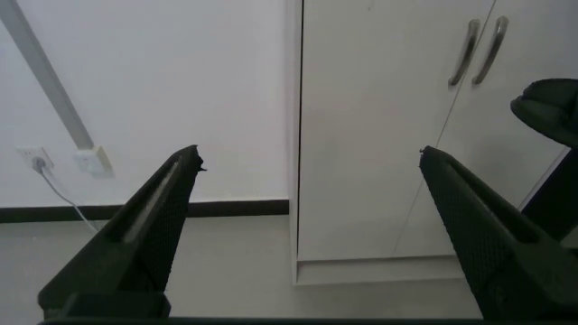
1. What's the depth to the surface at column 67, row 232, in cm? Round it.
Maybe 83 centimetres.
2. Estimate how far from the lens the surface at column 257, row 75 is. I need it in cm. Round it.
Its depth is about 62 centimetres.
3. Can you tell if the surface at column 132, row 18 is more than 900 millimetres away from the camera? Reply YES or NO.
NO.
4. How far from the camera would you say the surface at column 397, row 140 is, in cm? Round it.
Close to 44 centimetres.
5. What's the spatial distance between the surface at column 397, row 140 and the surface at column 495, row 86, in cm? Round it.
14 centimetres or so.
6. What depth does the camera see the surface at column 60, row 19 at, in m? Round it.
About 0.54 metres.
